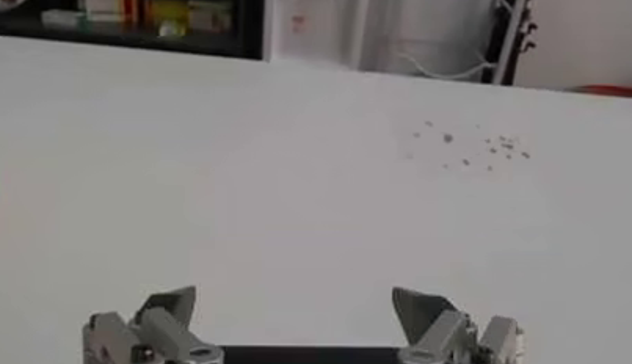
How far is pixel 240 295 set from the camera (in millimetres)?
304

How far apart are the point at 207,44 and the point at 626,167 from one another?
1405 mm

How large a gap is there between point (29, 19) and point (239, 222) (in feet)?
5.651

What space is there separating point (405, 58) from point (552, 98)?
1361 millimetres

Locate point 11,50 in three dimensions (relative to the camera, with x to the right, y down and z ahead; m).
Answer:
(-0.372, -0.160, 0.593)

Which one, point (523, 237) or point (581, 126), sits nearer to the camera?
point (523, 237)

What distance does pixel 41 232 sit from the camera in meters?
0.329

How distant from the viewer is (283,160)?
17.20 inches

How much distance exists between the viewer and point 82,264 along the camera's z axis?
0.310m

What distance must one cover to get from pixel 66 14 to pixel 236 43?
61.2cm

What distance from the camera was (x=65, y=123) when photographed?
1.498 ft

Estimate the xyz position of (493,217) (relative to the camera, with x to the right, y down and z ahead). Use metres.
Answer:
(0.131, 0.026, 0.398)

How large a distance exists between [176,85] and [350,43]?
1.082 meters

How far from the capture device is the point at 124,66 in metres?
0.580

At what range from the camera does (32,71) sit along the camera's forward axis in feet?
1.787

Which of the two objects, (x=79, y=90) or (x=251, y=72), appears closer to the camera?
(x=79, y=90)

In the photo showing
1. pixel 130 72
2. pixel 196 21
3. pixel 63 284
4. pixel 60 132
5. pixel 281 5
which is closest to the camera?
pixel 63 284

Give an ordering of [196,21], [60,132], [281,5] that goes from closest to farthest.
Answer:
[60,132] < [281,5] < [196,21]

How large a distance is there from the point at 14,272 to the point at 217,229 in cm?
12.9

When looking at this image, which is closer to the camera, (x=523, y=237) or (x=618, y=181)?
(x=523, y=237)

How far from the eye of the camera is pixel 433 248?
1.180ft

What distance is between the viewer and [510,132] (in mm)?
522

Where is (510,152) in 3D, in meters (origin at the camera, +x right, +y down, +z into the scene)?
(0.176, -0.027, 0.484)
